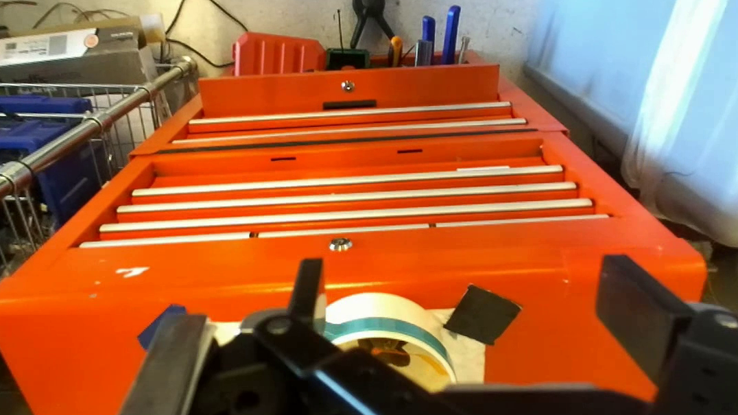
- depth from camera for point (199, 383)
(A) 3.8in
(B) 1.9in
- (A) 3.8in
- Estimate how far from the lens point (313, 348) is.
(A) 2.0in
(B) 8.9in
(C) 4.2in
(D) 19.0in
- (C) 4.2in
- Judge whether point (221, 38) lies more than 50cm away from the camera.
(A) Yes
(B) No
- (A) Yes
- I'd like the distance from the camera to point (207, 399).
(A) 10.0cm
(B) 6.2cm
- (A) 10.0cm
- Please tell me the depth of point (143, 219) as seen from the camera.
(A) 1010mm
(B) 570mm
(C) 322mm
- (B) 570mm
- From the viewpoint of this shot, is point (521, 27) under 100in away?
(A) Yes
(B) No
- (A) Yes
